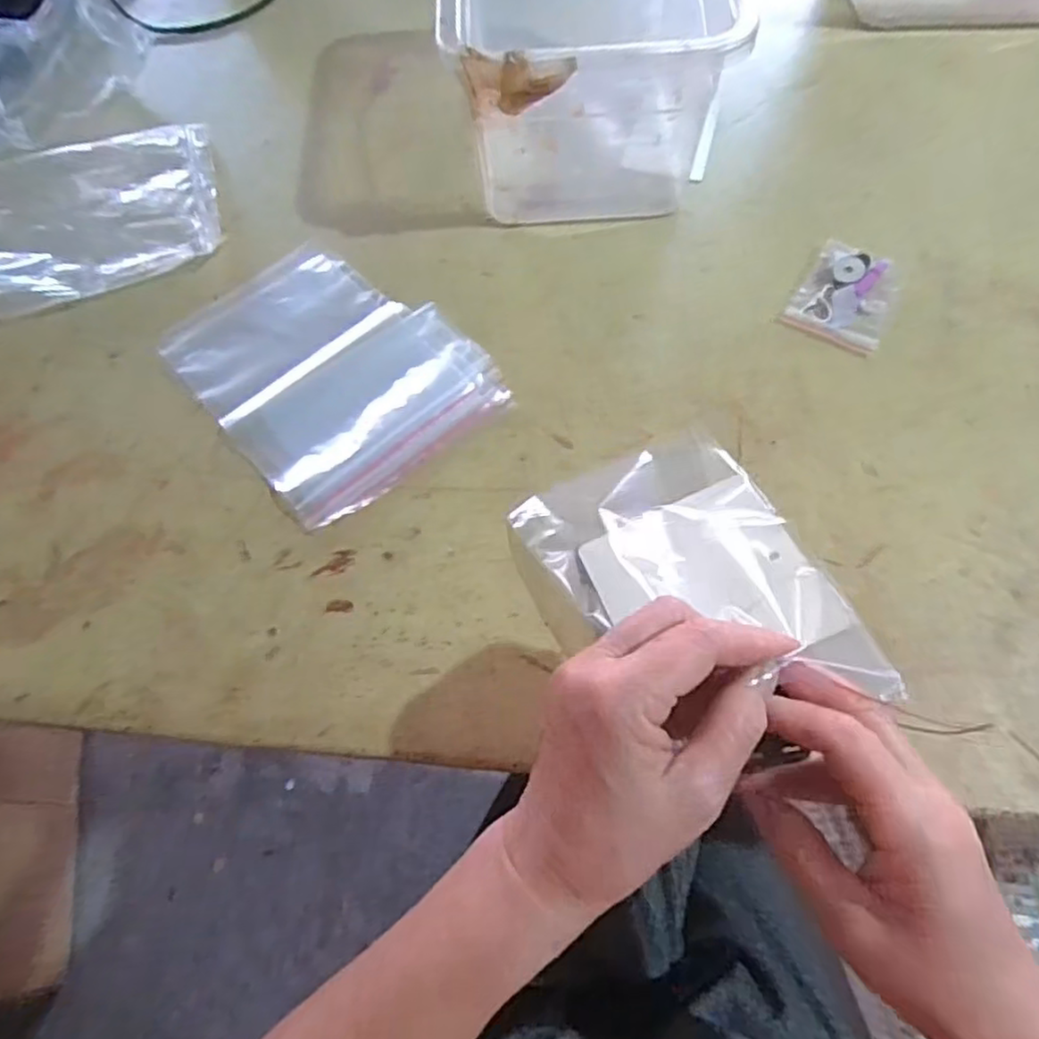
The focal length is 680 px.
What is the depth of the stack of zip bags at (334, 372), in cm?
43.2
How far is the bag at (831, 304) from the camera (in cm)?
43.7
